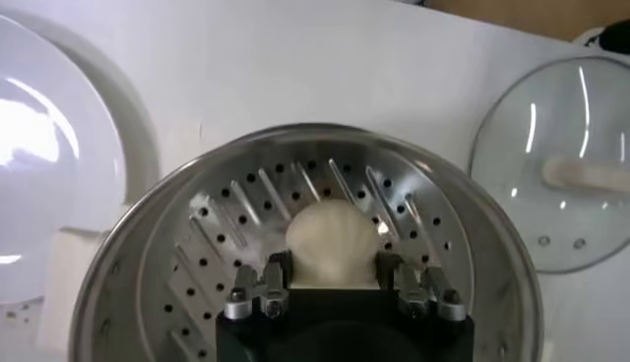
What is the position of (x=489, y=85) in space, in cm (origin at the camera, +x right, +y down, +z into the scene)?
(21.4, -12.2, 40.0)

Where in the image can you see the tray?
(226, 212)

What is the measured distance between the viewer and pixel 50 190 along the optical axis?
365 millimetres

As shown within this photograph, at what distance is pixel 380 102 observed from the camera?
1.262 ft

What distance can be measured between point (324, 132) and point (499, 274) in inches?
6.85

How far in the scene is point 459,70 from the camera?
39.4 cm

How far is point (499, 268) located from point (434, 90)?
0.23 meters

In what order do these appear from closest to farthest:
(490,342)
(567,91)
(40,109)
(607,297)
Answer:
(490,342), (40,109), (567,91), (607,297)

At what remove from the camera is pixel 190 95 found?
1.197 ft

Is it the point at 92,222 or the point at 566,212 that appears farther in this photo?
the point at 566,212

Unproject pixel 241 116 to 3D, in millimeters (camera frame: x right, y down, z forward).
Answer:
(-90, -77, 375)

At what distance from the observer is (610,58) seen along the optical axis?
40.8 cm

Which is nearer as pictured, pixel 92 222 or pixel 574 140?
pixel 92 222

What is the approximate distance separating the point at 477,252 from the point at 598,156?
31.8 cm

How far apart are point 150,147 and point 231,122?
9.8 cm

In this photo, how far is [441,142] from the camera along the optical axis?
15.76 inches

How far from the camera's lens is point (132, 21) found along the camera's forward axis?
1.132 ft

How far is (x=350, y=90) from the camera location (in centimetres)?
38.1
